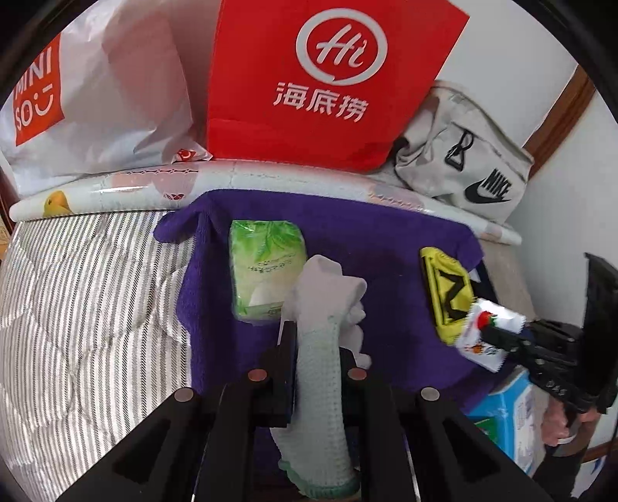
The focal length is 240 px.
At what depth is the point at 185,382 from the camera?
13.7 centimetres

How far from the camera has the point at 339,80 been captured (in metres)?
0.17

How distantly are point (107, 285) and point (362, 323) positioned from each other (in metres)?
0.22

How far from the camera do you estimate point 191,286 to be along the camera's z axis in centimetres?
13.6

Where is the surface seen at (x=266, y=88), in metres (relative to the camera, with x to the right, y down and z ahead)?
(-0.036, -0.170, 0.175)

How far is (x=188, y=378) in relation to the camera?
139 mm

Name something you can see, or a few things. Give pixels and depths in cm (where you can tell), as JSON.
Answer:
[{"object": "rolled mat", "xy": [154, 189], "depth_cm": 16.3}, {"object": "beige Nike bag", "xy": [463, 165], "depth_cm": 25.7}, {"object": "white Miniso bag", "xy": [85, 100]}, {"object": "red paper bag", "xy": [324, 77], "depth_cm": 17.0}, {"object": "yellow pouch", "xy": [448, 293], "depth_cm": 21.5}, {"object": "green tissue pack", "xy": [262, 270], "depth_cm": 16.0}]

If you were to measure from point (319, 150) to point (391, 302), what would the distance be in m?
0.18

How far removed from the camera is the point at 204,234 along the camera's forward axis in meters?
0.15

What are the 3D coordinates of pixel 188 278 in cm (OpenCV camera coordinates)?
(-7.4, 0.7, 13.9)

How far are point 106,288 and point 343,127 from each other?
11.01 inches

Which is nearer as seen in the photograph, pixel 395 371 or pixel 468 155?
pixel 395 371

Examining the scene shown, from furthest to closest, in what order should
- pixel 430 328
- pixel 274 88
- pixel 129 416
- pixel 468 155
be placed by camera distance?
pixel 468 155 → pixel 430 328 → pixel 274 88 → pixel 129 416

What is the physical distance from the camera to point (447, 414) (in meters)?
0.05

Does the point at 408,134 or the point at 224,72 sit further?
the point at 408,134

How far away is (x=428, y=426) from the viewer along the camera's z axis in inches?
2.02

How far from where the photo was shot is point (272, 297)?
15.4 centimetres

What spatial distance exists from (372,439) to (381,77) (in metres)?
0.27
